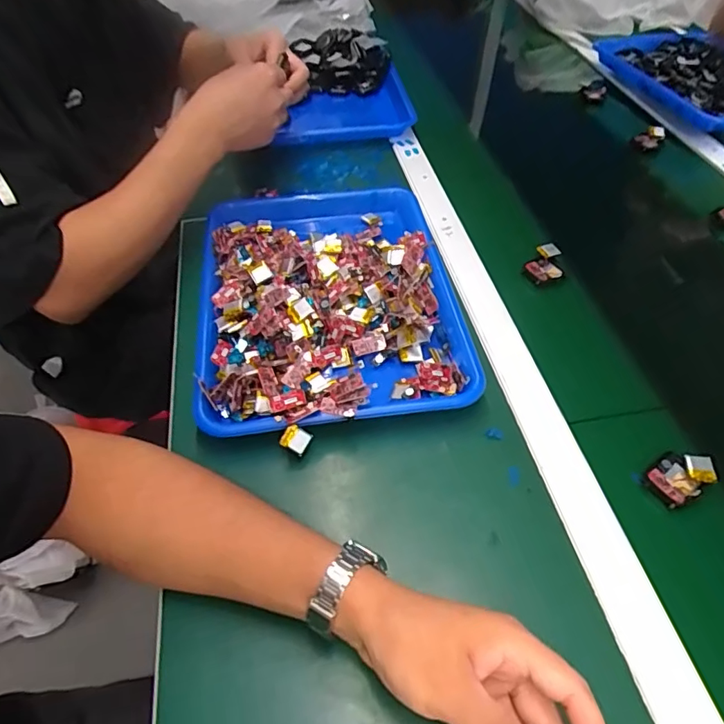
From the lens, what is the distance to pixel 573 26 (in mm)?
1050

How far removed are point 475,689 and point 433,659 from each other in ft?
0.081

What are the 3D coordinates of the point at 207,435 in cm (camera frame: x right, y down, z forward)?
(-12.6, 6.0, 42.9)

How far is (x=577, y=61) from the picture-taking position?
1052mm

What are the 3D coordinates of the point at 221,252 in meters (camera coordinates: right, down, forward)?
(-0.151, -0.118, 0.563)

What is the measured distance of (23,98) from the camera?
1.672ft

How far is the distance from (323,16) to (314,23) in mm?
24

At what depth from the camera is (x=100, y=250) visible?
1.709ft

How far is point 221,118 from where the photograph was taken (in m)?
0.535

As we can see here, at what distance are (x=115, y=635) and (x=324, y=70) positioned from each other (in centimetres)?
110.1

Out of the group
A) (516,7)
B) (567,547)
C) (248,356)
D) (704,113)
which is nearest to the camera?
(567,547)

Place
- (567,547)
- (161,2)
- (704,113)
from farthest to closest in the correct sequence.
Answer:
(161,2)
(704,113)
(567,547)

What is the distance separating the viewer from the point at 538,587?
36.5 centimetres

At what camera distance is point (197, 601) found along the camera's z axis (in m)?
0.351

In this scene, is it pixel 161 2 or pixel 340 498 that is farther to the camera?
pixel 161 2

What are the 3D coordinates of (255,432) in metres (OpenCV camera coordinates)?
(-0.086, 0.057, 0.423)

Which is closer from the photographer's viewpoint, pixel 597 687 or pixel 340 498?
pixel 597 687

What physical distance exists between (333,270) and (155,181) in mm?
209

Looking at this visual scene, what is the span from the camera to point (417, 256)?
0.544m

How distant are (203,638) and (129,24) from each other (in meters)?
0.795

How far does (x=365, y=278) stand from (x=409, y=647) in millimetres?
331

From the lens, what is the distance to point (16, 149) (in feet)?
1.561

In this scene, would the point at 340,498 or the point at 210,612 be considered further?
the point at 340,498
